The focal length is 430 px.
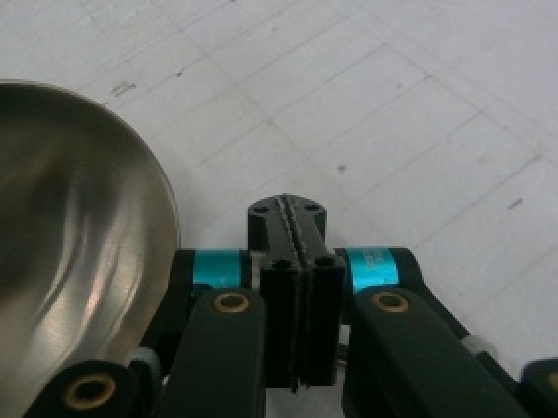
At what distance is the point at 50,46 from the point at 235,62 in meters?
0.079

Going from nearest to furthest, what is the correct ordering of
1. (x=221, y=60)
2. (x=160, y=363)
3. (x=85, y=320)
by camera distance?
(x=160, y=363)
(x=85, y=320)
(x=221, y=60)

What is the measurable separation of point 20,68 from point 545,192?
0.587ft

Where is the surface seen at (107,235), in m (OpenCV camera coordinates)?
(-0.041, 0.006, 0.098)

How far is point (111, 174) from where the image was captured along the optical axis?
99 millimetres

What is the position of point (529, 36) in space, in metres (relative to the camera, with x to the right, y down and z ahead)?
(0.075, -0.052, 0.138)

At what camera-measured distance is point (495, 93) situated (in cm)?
12.8

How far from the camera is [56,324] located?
0.091 metres

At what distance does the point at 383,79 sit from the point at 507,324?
77mm

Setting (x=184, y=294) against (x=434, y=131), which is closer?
(x=184, y=294)

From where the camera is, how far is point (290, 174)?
0.121 meters

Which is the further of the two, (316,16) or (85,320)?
(316,16)

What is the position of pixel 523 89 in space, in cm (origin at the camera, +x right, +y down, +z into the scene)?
(6.8, -3.3, 12.8)

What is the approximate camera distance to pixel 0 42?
16.8cm

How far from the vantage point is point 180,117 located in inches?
5.36

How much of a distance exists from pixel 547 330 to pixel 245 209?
74 millimetres

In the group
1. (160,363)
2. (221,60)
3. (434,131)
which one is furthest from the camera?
(221,60)

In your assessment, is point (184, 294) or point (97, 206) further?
point (97, 206)

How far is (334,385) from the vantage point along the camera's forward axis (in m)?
0.081

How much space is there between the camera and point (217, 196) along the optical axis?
120 mm

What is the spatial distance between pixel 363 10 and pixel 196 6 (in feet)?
0.206

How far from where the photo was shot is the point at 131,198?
99 mm

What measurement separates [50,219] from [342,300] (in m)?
0.070
